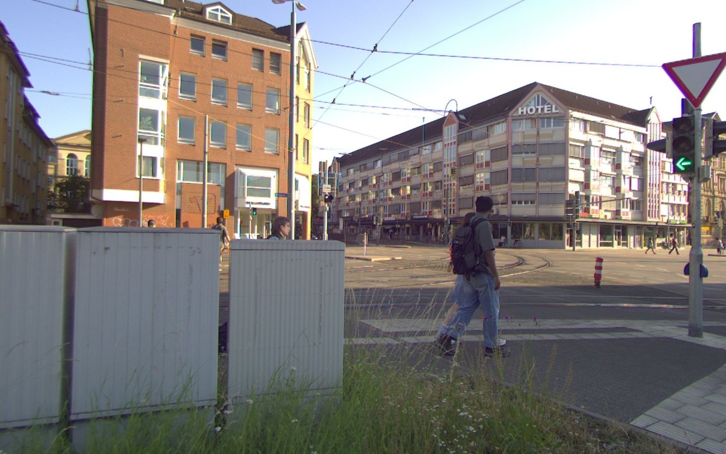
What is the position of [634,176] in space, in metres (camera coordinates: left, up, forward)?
(-38.13, 6.84, 61.90)

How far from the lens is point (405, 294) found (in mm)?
9932

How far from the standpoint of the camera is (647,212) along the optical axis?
2478 inches

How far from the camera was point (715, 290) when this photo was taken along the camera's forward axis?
459 inches

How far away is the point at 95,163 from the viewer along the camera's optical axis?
2986 cm

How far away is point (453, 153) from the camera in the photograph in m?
65.1

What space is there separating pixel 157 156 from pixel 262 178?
7.95 meters

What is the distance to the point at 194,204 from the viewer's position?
3320 centimetres

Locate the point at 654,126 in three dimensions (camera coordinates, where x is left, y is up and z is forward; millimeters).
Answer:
(-42372, 14084, 64019)

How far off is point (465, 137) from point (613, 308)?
57197 mm

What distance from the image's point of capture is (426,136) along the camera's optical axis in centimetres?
7190

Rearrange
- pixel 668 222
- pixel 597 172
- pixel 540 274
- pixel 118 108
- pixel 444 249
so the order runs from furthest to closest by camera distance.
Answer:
pixel 668 222, pixel 597 172, pixel 118 108, pixel 540 274, pixel 444 249

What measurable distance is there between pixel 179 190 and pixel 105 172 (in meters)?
5.02

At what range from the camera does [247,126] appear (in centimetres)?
3546

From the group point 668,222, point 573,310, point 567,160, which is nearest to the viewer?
point 573,310

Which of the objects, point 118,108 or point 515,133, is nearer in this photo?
point 118,108

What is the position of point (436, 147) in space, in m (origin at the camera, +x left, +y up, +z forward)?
(-11.70, 12.15, 69.32)

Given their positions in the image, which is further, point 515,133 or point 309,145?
point 515,133

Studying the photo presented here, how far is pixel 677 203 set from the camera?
222ft

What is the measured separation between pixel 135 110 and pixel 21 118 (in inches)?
860

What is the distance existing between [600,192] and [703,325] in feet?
190

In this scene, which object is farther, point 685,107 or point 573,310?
point 573,310

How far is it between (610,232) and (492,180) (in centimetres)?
1742
